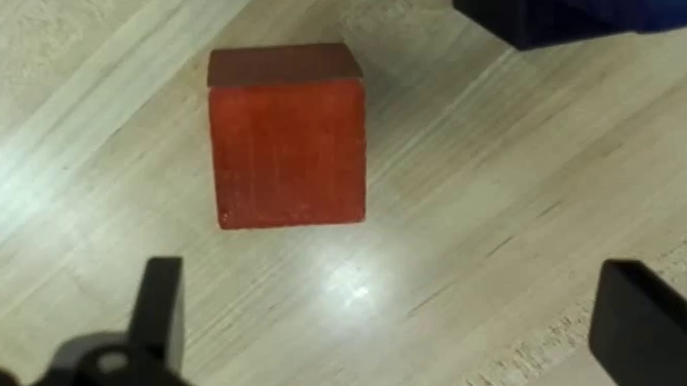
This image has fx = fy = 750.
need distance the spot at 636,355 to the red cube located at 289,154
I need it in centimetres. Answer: 12.3 centimeters
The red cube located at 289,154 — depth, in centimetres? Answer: 23.9 centimeters
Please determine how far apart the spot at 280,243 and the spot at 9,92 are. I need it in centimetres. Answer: 12.2 centimeters
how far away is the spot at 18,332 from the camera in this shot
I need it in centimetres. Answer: 31.5 centimeters
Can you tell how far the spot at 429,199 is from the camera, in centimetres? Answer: 31.0 centimeters
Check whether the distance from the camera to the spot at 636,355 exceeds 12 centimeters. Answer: yes
